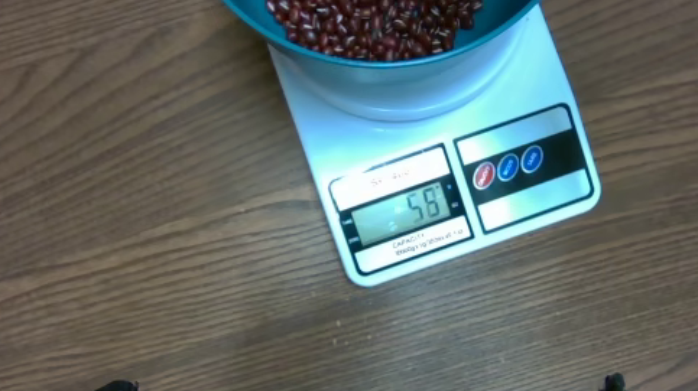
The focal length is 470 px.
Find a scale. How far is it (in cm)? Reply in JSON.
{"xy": [516, 106], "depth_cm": 25.9}
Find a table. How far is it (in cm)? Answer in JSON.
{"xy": [97, 199], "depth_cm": 27.7}
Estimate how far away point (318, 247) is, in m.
0.277
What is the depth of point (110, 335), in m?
0.273
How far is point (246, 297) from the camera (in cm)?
27.5
